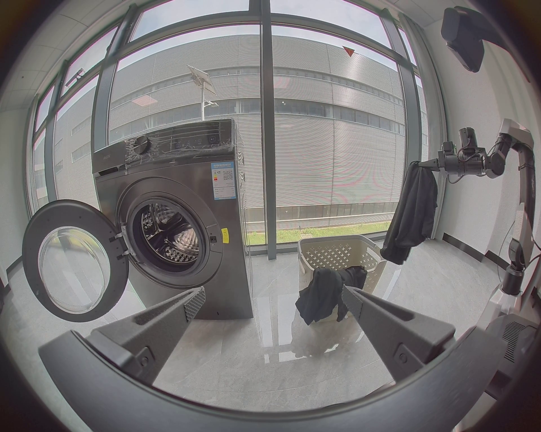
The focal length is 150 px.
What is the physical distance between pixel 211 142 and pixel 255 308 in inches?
31.07

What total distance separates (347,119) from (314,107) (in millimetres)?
312

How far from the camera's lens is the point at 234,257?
0.503 meters

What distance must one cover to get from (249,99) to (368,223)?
1560 millimetres

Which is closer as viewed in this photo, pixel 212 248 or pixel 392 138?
pixel 212 248

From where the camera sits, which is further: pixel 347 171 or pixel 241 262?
pixel 347 171

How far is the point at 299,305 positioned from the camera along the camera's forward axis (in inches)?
19.71

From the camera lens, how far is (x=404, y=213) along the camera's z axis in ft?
1.193

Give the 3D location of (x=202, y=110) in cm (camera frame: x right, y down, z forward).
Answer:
(-48.7, -74.8, 84.6)

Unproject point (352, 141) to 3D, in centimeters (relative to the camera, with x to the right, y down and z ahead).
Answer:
(68.3, -61.7, 106.0)

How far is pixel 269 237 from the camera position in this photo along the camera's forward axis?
1.081m

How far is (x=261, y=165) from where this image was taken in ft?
3.276

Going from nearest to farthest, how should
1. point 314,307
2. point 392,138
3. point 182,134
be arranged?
point 182,134 < point 314,307 < point 392,138

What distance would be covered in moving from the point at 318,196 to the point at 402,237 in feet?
2.763

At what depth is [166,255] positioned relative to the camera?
0.522m

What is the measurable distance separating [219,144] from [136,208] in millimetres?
375

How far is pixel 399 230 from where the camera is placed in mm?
378

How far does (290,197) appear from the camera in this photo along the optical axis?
3.795 ft

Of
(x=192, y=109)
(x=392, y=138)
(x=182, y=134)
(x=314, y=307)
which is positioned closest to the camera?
(x=182, y=134)

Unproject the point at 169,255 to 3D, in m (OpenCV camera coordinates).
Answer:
(-0.419, 0.168, 0.523)

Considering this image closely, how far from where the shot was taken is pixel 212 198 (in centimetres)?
42.9

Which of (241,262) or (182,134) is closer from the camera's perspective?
(182,134)

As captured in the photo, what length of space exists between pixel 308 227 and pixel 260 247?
1.502 feet
